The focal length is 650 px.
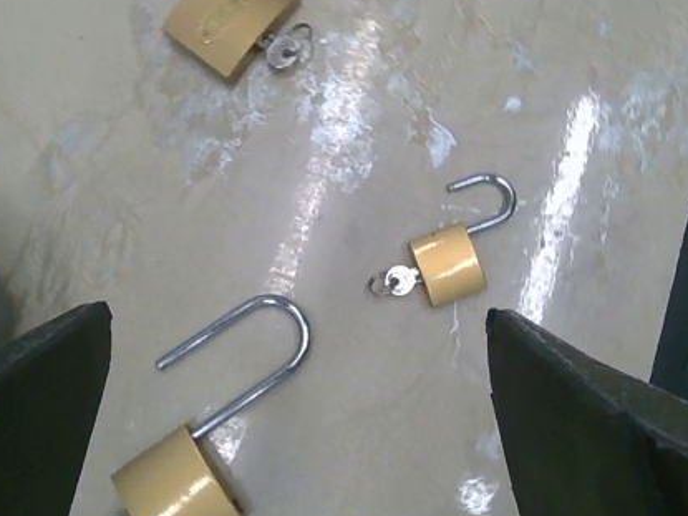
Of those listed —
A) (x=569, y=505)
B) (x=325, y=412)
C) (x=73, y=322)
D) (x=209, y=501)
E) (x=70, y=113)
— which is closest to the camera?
(x=569, y=505)

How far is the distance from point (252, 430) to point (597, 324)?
0.189m

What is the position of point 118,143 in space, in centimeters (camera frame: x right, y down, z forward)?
(-12.8, -6.5, 36.1)

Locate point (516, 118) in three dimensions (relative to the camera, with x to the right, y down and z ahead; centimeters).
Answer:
(9.6, -7.8, 35.9)

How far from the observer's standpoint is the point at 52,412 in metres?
0.118

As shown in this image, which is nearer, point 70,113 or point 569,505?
point 569,505

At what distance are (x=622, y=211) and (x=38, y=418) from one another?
1.045ft

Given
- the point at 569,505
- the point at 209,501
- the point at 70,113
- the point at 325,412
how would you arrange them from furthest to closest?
the point at 70,113 > the point at 325,412 > the point at 209,501 > the point at 569,505

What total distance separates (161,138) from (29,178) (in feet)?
0.258

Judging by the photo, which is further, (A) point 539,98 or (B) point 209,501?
(A) point 539,98

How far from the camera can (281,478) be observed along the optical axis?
0.337 meters

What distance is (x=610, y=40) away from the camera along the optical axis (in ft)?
1.192

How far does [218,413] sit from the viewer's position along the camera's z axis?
338mm

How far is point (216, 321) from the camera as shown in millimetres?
346

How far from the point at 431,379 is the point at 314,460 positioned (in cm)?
7.4

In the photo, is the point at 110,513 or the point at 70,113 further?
the point at 70,113

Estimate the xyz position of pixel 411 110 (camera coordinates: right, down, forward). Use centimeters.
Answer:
(3.8, -8.3, 36.0)

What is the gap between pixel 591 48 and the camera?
363mm

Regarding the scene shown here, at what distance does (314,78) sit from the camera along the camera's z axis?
0.364m

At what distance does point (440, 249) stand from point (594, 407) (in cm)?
24.5

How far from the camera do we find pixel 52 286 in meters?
0.352

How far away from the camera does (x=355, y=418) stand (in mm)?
340

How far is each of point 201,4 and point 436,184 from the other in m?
0.167
